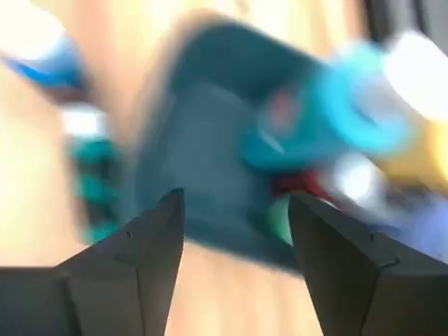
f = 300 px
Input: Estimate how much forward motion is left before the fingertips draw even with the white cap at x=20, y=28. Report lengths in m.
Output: approx. 0.064 meters
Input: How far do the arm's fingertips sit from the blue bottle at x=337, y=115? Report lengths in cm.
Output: approx. 7.3 centimeters
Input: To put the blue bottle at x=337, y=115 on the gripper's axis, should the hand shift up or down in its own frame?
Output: up
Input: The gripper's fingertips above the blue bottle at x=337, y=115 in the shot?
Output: no
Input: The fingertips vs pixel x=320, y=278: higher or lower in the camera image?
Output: higher
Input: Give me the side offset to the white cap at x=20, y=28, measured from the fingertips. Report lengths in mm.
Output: left: 104 millimeters
